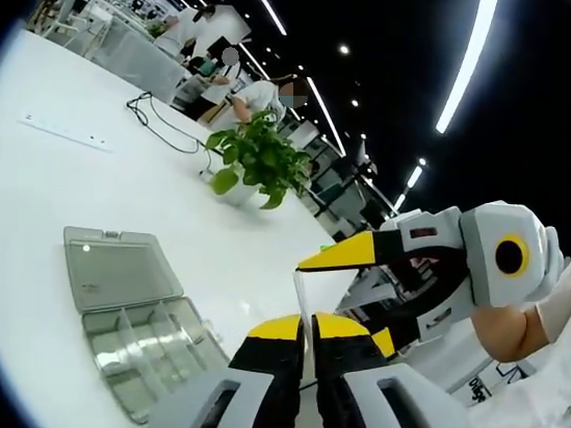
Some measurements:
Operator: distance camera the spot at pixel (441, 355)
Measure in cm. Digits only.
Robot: 149.0
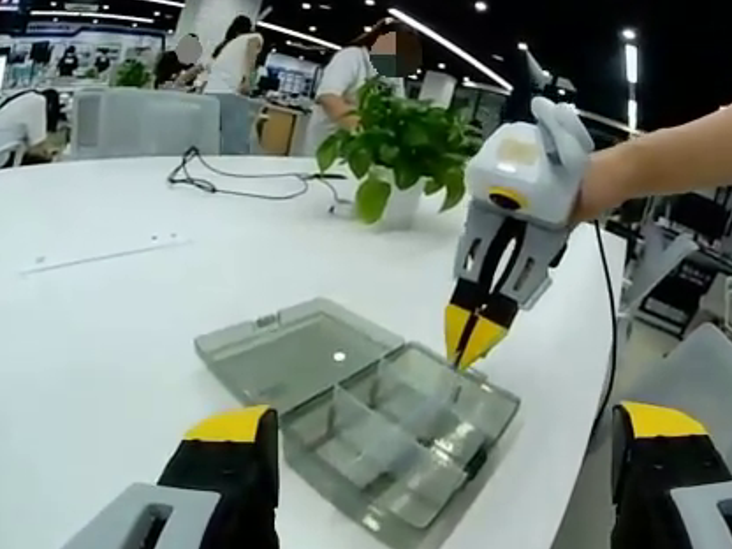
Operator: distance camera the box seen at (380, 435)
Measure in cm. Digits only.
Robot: 25.9
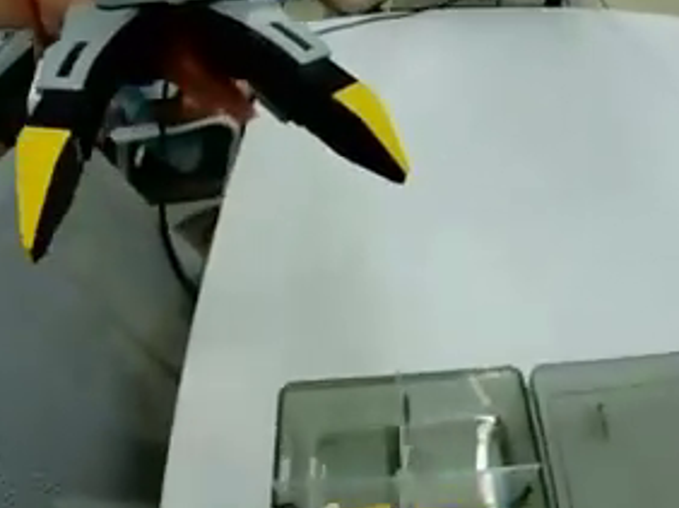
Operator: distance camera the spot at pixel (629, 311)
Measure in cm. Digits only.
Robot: 28.0
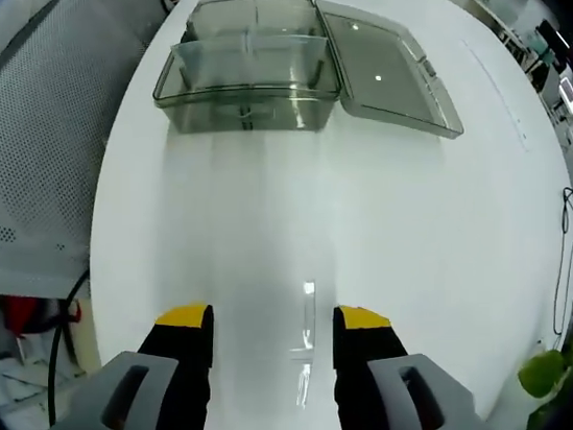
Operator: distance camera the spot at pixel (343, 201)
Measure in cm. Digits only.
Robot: 14.4
